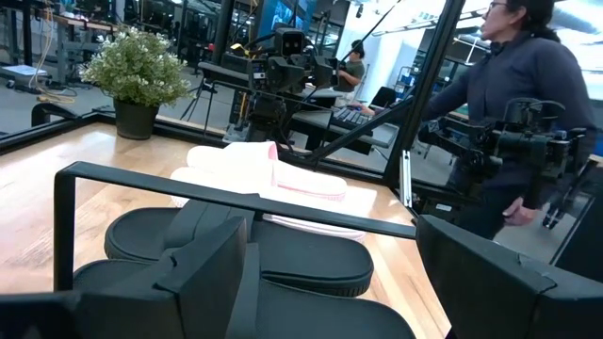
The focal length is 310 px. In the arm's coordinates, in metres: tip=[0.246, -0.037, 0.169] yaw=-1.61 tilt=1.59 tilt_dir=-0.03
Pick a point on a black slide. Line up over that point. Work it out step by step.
Black slide: pixel (317, 263)
Spot straight below the gripper: below the image
Offset right in the image: about 0.034 m
Offset up in the image: about 0.149 m
Image right, in the arm's axes = (cos(yaw), sin(yaw)) = (cos(-1.61), sin(-1.61)) = (-0.039, -0.999)
Image up, in the arm's axes = (-sin(yaw), cos(yaw)) = (0.999, -0.039)
Move = offset right * image right + offset up * image up = 0.034 * (-0.039, -0.999) + 0.149 * (0.999, -0.039) = (0.148, -0.040) m
Goal = tip + move = (0.246, -0.037) + (0.148, -0.040) = (0.394, -0.077) m
Distance to move = sqrt(0.148^2 + (-0.040)^2) = 0.153 m
Already lined up (within 0.02 m)? 0.153 >= 0.02, so no
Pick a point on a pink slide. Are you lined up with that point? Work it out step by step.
Pink slide: pixel (241, 159)
Spot straight below the gripper: below the image
Offset right in the image: about -0.081 m
Offset up in the image: about 0.334 m
Image right, in the arm's axes = (cos(yaw), sin(yaw)) = (cos(-1.61), sin(-1.61)) = (-0.039, -0.999)
Image up, in the arm's axes = (-sin(yaw), cos(yaw)) = (0.999, -0.039)
Move = offset right * image right + offset up * image up = -0.081 * (-0.039, -0.999) + 0.334 * (0.999, -0.039) = (0.337, 0.068) m
Goal = tip + move = (0.246, -0.037) + (0.337, 0.068) = (0.583, 0.031) m
Distance to move = sqrt(0.337^2 + 0.068^2) = 0.344 m
Lined up (within 0.02 m)? 0.344 >= 0.02, so no
